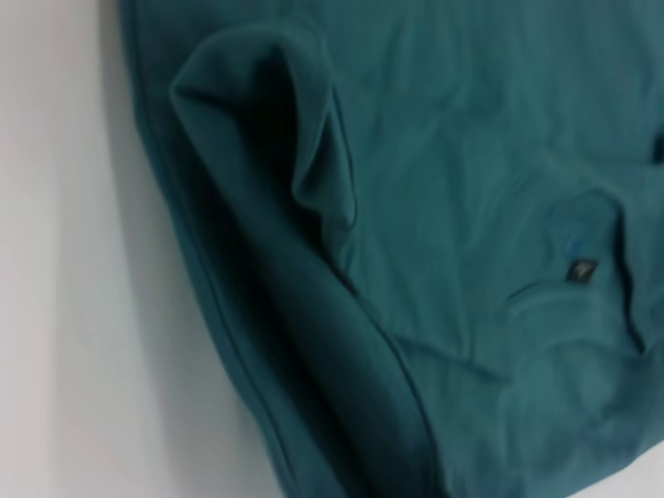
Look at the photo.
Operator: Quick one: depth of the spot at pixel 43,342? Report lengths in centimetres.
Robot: 16.0 cm
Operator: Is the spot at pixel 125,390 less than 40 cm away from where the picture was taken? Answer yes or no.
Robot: yes
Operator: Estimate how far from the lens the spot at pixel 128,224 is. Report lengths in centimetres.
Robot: 17.9 cm
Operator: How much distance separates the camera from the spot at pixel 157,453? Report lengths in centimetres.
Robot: 17.9 cm
